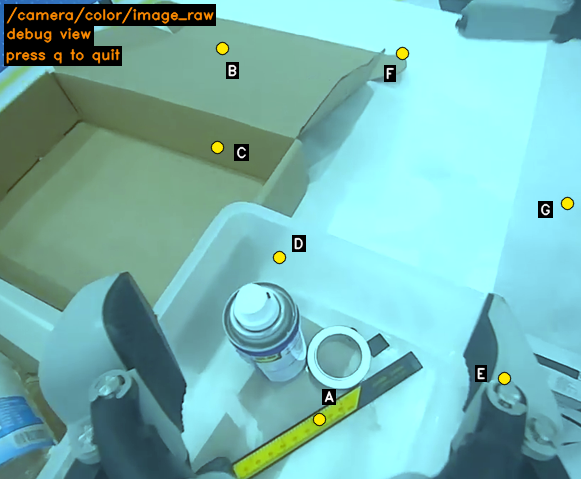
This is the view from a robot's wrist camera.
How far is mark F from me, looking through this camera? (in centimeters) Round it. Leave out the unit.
49

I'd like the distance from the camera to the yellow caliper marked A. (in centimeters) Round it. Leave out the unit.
24

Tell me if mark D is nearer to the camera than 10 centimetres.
No

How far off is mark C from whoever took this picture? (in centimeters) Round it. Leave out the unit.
37

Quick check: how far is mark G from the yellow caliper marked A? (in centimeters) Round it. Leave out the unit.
139

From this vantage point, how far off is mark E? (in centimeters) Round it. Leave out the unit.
8

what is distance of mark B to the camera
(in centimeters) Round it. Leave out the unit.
50

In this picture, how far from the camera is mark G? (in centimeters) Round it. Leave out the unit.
117

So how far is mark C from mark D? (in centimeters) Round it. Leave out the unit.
17

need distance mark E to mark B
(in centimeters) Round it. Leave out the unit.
53

